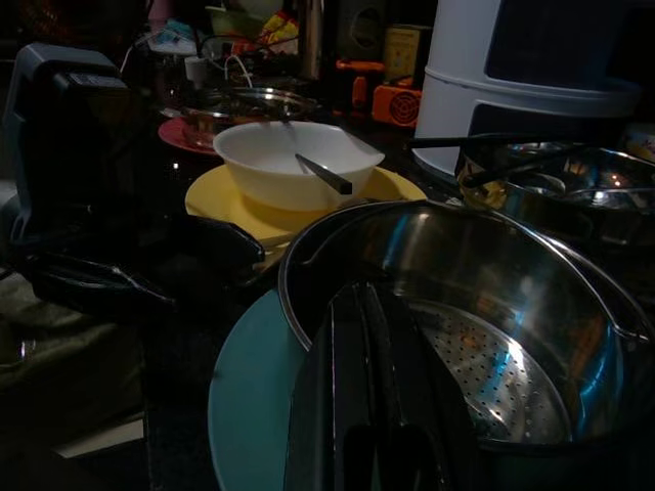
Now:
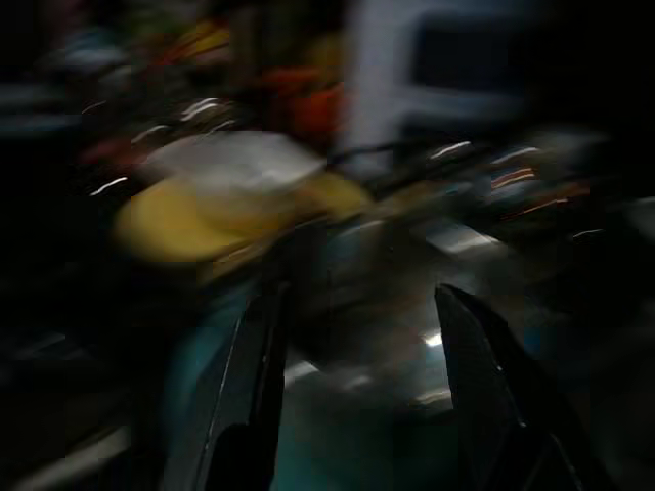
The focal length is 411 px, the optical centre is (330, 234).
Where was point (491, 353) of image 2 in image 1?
on the gripper
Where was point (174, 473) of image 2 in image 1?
on the gripper
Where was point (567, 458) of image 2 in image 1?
on the gripper
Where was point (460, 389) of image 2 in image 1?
on the gripper
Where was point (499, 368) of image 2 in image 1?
on the gripper
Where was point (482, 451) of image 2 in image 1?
on the gripper
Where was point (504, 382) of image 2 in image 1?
on the gripper
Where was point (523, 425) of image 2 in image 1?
on the gripper
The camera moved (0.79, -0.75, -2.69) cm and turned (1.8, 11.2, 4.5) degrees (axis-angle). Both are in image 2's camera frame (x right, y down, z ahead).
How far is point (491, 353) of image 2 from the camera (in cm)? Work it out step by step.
Same point in image 1: it moves with the camera, so can't triangulate
Depth ≈ 8.1 cm
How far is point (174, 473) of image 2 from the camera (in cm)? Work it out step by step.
Same point in image 1: it moves with the camera, so can't triangulate
Depth ≈ 6.1 cm
